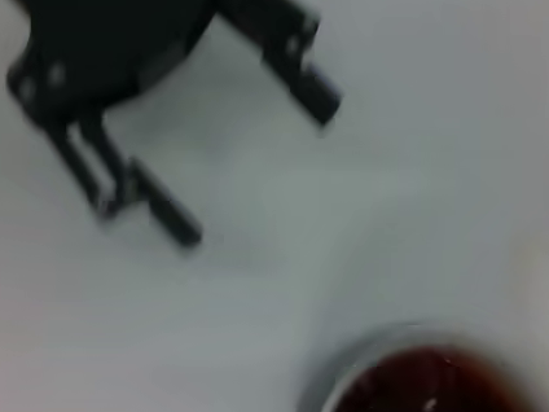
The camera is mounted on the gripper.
Estimate the distance that separates pixel <12, 145> and pixel <49, 343>.
Options: 86 mm | 132 mm
Answer:
86 mm
Camera-to-pixel <121, 377> range?
Options: 182 mm | 961 mm | 317 mm | 551 mm
Answer:
317 mm
distance from camera to pixel <451, 169>?
Options: 683 mm | 331 mm
Answer:
331 mm
